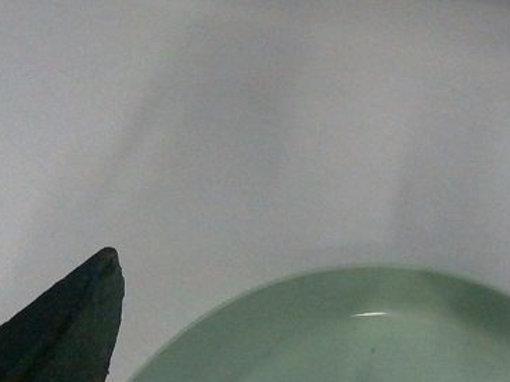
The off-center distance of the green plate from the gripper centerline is 1 centimeter right.
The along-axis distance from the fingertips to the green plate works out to 4 centimeters.
